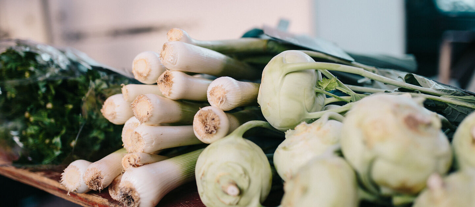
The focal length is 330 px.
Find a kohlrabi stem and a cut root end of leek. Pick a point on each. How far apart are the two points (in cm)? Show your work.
Kohlrabi stem: at (358, 72), depth ≈ 28.9 cm
Cut root end of leek: at (75, 176), depth ≈ 34.8 cm
Offset in the image plane ≈ 29.5 cm
Depth offset = 34.8 − 28.9 = 5.9 cm
Distance = √(offset in the image plane² + depth offset²) = √(29.5² + 5.9²) = 30.1 cm
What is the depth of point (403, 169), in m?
0.192
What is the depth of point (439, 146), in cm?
19.6
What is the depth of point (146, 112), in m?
0.321
